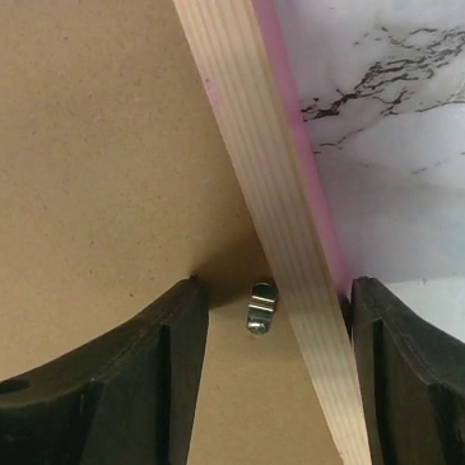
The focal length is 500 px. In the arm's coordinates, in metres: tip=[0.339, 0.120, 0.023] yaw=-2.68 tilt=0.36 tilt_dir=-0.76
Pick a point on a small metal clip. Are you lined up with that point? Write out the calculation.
Small metal clip: pixel (264, 292)
Spot straight below the gripper: (279, 290)
Error right in the image ≈ -0.004 m
Error up in the image ≈ 0.001 m
Image right, in the arm's axes = (cos(yaw), sin(yaw)) = (cos(-2.68), sin(-2.68)) = (-0.895, -0.445)
Image up, in the arm's axes = (-sin(yaw), cos(yaw)) = (0.445, -0.895)
Move = error right × image right + error up × image up = -0.004 × (-0.895, -0.445) + 0.001 × (0.445, -0.895) = (0.004, 0.001) m
New position = tip + move = (0.339, 0.120) + (0.004, 0.001) = (0.343, 0.121) m
Length of the move = √(0.004² + 0.001²) = 0.004 m
Lined up (within 0.02 m)? 0.004 < 0.02, so yes
